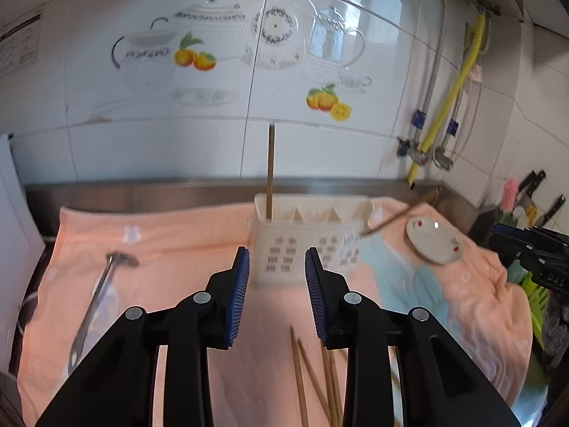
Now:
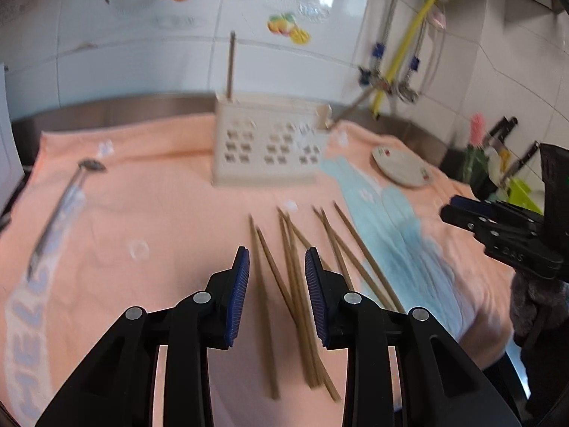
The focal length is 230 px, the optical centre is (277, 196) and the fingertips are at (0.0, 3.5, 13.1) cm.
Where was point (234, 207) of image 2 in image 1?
[274, 312]
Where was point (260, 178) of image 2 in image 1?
[300, 282]
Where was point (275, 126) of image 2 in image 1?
[319, 240]
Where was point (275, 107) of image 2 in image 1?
[318, 215]
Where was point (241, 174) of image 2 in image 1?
[282, 280]
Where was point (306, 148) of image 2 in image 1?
[348, 253]
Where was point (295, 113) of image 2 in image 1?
[340, 222]
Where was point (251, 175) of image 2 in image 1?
[291, 280]
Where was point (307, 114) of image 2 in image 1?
[352, 222]
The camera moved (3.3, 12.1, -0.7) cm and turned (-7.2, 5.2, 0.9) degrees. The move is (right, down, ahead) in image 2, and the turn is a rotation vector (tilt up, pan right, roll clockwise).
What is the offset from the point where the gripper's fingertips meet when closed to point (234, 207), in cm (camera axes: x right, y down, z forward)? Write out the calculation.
Match in image 1: (274, 312)
Lens distortion: too large to triangulate
Estimated depth ≈ 33.4 cm
Right of the camera = (x - centre x) * depth / focal length = (234 - 277) * 33.4 / 230 = -6.2 cm
Down from the camera = (y - centre y) * depth / focal length = (207 - 196) * 33.4 / 230 = 1.6 cm
Offset = (right, down, depth) - fingertips = (-6.2, 1.6, 33.4) - (0.0, 3.5, 13.1) = (-6.2, -1.9, 20.3) cm
Is that point where the fingertips would close? no
